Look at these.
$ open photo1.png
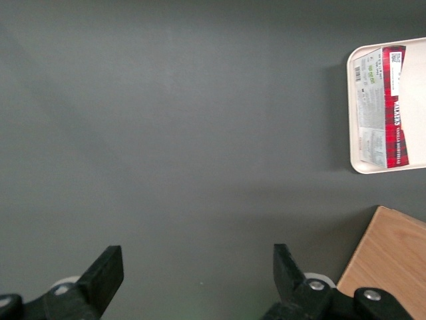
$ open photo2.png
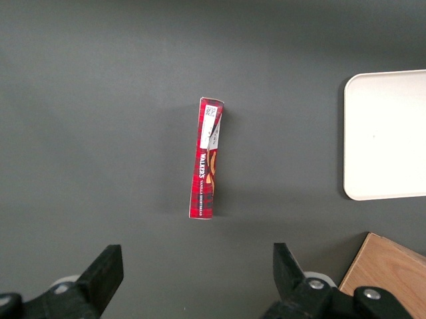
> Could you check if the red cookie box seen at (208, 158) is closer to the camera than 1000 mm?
Yes.
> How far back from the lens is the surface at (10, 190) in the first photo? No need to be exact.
~606 mm.
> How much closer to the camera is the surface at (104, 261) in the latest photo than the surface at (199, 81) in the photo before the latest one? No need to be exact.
416 mm.
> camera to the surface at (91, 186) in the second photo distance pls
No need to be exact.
~537 mm.
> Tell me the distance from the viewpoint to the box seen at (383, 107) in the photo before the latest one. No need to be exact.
~452 mm.
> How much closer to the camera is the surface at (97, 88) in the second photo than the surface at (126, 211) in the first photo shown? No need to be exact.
92 mm.
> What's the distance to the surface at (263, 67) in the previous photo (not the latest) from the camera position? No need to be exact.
~532 mm.
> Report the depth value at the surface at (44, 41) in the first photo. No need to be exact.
~542 mm.
